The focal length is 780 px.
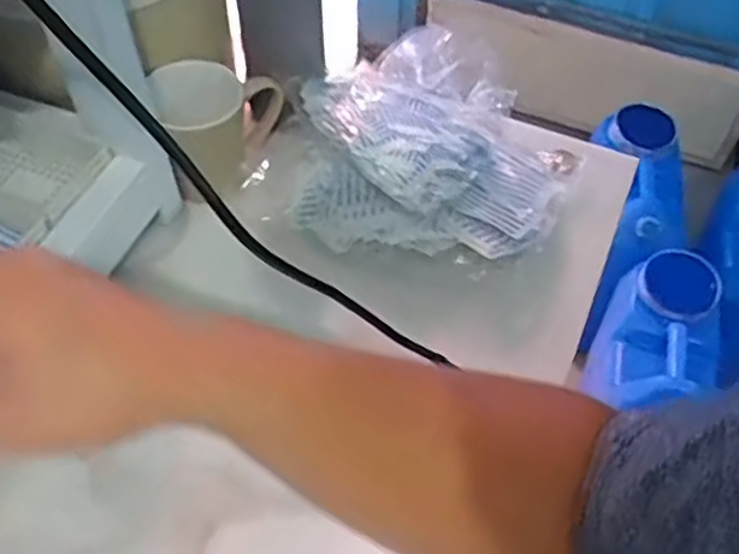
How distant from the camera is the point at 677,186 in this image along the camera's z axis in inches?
53.71

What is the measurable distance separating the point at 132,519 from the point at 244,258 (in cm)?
22.9

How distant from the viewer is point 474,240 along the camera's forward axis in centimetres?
62.3

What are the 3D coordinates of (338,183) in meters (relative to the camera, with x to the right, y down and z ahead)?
(-0.026, -0.078, 0.650)

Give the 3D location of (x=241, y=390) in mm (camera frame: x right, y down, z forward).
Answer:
(-52, 46, 321)

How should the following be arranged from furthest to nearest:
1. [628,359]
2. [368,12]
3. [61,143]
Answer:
[368,12]
[628,359]
[61,143]

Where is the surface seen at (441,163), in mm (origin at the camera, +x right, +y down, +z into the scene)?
(58, -92, 624)

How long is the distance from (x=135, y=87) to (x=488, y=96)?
0.287 meters

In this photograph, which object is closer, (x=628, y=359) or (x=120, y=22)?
(x=120, y=22)

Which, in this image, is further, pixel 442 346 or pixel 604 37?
pixel 604 37

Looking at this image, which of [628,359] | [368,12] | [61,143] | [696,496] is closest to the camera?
[696,496]

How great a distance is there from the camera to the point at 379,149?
0.627 m

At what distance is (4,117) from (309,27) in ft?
0.833

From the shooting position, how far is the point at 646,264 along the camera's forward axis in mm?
1215

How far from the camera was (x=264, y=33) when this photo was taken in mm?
652

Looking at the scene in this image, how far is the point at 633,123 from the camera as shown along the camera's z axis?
1415 mm

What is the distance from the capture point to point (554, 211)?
65.5cm

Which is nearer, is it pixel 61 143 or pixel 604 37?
pixel 61 143

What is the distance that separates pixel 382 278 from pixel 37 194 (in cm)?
27.6

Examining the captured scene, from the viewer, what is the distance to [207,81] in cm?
63.5

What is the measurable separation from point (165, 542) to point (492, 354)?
0.280 meters

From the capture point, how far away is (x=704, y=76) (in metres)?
1.667

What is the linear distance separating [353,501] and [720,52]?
1563 mm
